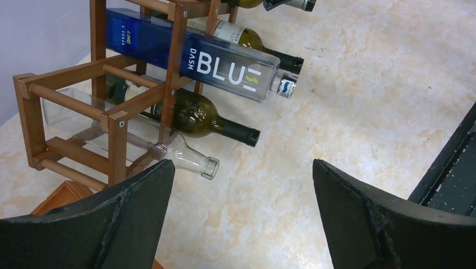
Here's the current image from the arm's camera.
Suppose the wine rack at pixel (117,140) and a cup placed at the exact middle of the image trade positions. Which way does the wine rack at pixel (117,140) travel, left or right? right
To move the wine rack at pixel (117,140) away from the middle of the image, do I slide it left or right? left
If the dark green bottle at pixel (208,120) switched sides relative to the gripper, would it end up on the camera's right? yes
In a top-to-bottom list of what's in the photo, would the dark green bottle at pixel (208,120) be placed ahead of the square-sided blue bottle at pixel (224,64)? no
